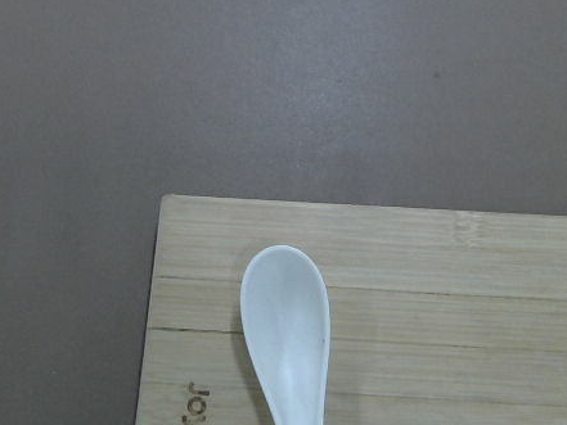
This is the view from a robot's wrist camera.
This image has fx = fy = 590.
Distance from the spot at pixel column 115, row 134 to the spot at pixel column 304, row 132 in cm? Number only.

9.9

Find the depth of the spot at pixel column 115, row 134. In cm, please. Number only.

30.2

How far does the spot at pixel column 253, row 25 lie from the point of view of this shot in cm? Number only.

33.6

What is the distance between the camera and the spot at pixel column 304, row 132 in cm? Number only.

31.4

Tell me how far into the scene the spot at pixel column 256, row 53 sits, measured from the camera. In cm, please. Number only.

32.9

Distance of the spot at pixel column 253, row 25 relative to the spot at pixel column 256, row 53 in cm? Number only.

1.9

